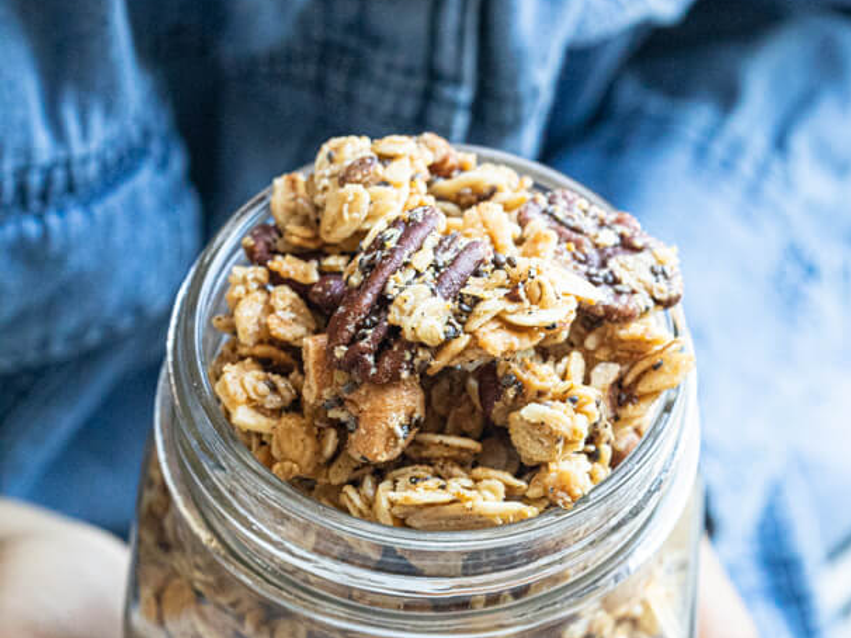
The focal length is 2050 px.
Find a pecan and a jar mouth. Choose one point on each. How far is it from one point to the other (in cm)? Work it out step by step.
Pecan: at (603, 253), depth ≈ 32.7 cm
Jar mouth: at (377, 537), depth ≈ 30.3 cm
Offset across the image ≈ 5.7 cm
Depth offset = 32.7 - 30.3 = 2.4 cm
Distance = sqrt(offset across the image^2 + depth offset^2) = sqrt(5.7^2 + 2.4^2) = 6.2 cm
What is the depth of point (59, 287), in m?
0.436
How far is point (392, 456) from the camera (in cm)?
30.3
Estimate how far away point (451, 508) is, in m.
0.302
